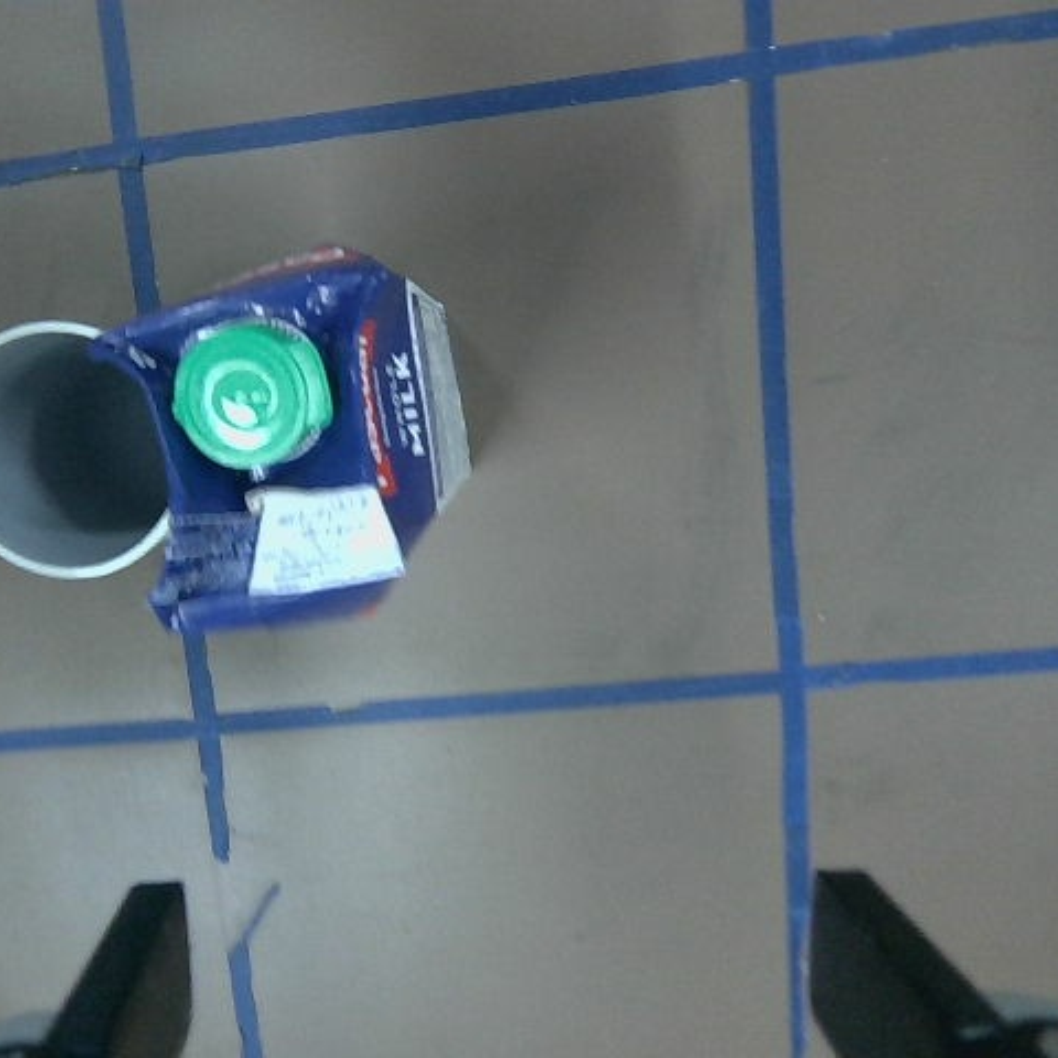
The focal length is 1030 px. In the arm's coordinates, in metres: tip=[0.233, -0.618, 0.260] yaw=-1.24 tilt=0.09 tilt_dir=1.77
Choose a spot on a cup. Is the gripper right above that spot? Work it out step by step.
Cup: at (42, 435)
Where the gripper would land: (505, 606)
Error right in the image ~ -0.173 m
Error up in the image ~ 0.073 m
Image right, in the arm's axes = (cos(yaw), sin(yaw)) = (cos(-1.24), sin(-1.24)) = (0.325, -0.946)
Image up, in the arm's axes = (-sin(yaw), cos(yaw)) = (0.946, 0.325)
Move = error right * image right + error up * image up = -0.173 * (0.325, -0.946) + 0.073 * (0.946, 0.325) = (0.013, 0.187) m
Target = tip + move = (0.233, -0.618) + (0.013, 0.187) = (0.246, -0.431) m
Distance to move = sqrt(0.013**2 + 0.187**2) = 0.187 m
Lined up (within 0.02 m)? 0.187 >= 0.02, so no
